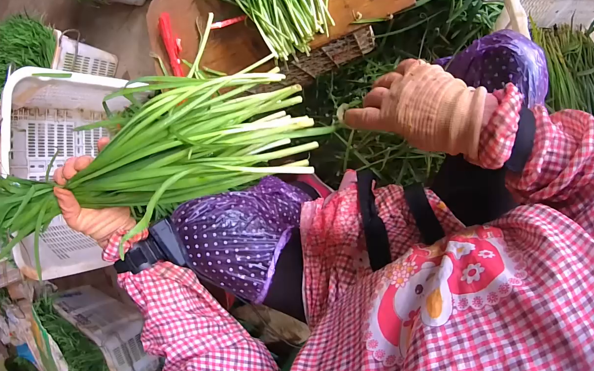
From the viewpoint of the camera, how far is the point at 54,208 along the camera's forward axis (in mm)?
297

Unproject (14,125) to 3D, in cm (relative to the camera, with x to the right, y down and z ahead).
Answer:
(-81.7, -12.2, 57.7)

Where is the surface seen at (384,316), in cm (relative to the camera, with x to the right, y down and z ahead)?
(8.3, 12.9, 26.4)

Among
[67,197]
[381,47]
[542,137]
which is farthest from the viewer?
[381,47]

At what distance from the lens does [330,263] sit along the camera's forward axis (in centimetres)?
45.4

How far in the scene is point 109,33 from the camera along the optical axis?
3.559 ft

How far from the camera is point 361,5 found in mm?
489

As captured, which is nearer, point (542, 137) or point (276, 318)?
point (542, 137)

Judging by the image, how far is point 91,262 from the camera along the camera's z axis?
23.48 inches

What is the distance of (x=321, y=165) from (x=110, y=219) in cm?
60.0

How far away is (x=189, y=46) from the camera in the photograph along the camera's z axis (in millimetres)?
623

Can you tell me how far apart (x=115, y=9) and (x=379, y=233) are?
1.43 meters

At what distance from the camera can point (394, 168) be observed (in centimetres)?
73.5

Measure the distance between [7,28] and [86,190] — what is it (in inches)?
44.80

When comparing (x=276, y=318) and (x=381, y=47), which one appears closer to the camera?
(x=381, y=47)

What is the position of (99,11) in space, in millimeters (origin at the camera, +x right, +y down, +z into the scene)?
(-1007, -837, 1098)

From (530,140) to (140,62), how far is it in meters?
1.29

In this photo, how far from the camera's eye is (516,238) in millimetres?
236

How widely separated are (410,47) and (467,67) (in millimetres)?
342

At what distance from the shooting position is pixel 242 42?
577mm

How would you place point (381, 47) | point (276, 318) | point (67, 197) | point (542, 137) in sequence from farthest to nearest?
point (276, 318) → point (381, 47) → point (67, 197) → point (542, 137)

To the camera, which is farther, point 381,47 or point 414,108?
point 381,47

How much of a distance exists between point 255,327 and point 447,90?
0.85 m
